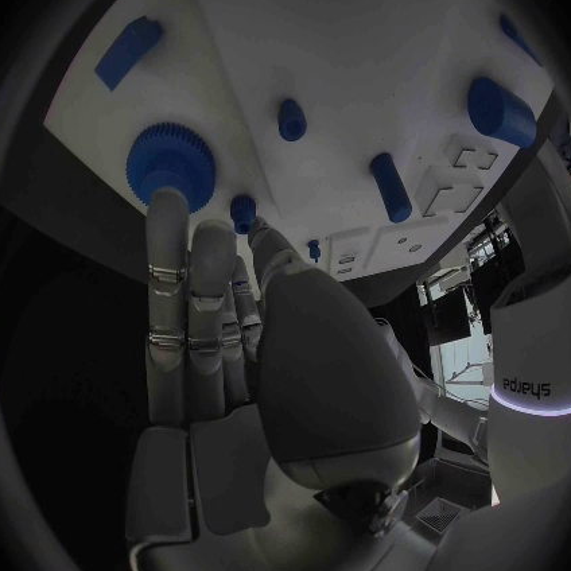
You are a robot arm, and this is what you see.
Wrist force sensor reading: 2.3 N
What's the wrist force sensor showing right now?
It's reading 2.3 N.
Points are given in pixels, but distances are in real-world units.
I want to know how far the spot at 380,264 is from the spot at 282,171. Reply in plain English.
It's about 10.1 inches.
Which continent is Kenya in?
Kenya is in Africa.
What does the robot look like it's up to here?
It seems to be handling blue parts on a pale board with its fingers.
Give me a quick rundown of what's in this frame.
A grey robotic hand reaches toward a pale board holding several blue parts, with a white robot body bearing a glowing light ring off to the right.
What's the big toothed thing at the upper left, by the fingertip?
It's a blue gear.
